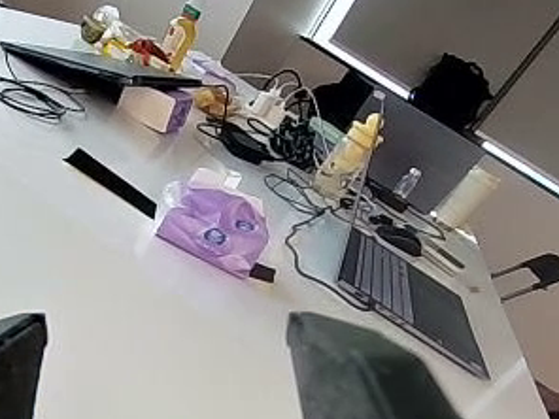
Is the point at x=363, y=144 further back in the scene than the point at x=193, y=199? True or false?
True.
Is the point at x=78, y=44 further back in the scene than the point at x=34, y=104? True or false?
True.
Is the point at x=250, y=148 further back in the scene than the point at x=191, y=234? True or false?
True.
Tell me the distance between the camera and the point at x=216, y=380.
About 45.0 cm.
